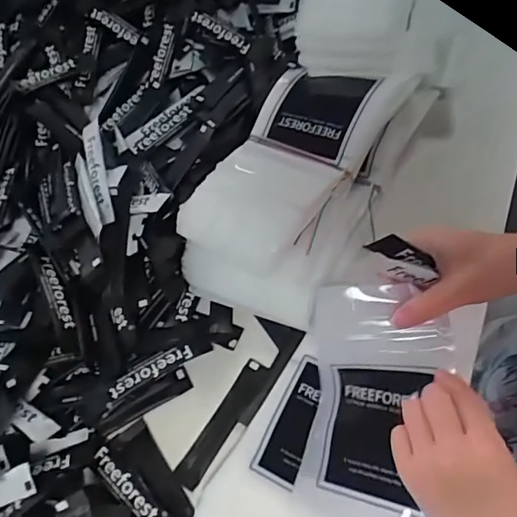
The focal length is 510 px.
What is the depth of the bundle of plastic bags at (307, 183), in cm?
49.0
